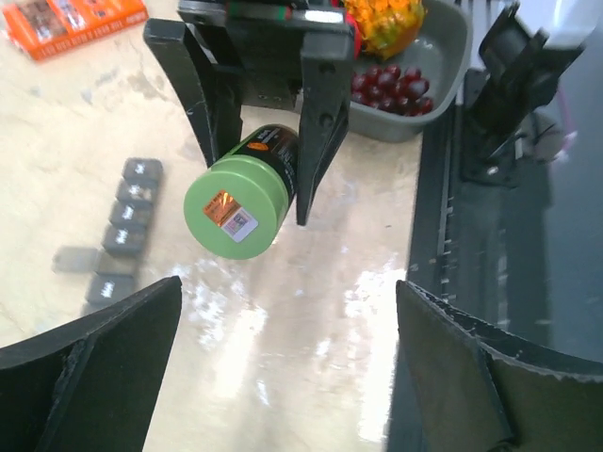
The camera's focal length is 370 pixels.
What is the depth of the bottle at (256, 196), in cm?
18.7
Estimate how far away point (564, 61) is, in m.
0.362
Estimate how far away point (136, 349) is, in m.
0.108
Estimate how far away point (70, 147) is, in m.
0.453
